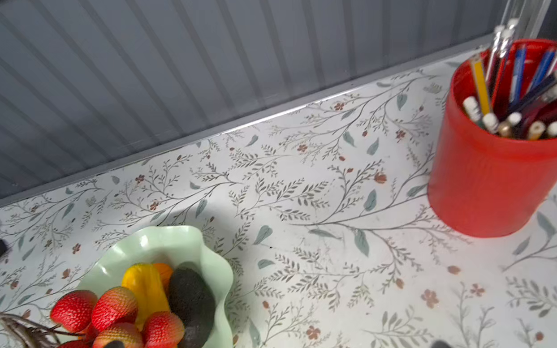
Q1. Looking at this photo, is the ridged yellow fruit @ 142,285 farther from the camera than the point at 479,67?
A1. yes

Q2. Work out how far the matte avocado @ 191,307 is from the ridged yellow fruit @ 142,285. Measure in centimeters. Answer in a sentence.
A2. The ridged yellow fruit @ 142,285 lies at a distance from the matte avocado @ 191,307 of about 6 cm.

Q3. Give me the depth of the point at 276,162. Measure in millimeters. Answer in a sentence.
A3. From where the picture was taken, the point at 276,162 is about 470 mm away.

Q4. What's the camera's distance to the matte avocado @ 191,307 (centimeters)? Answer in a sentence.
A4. In this image, the depth of the matte avocado @ 191,307 is roughly 33 cm.

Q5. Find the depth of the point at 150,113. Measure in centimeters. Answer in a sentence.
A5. The point at 150,113 appears at a camera distance of 55 cm.

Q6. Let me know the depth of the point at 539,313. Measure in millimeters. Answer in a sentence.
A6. In this image, the depth of the point at 539,313 is roughly 277 mm.

